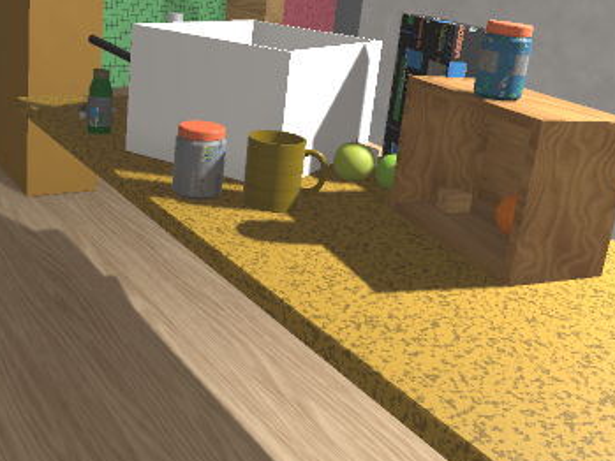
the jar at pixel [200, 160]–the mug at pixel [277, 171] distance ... 4.5 inches
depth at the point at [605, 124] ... 34.1 inches
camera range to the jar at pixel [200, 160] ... 40.8 inches
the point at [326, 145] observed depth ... 51.0 inches
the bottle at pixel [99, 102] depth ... 52.0 inches
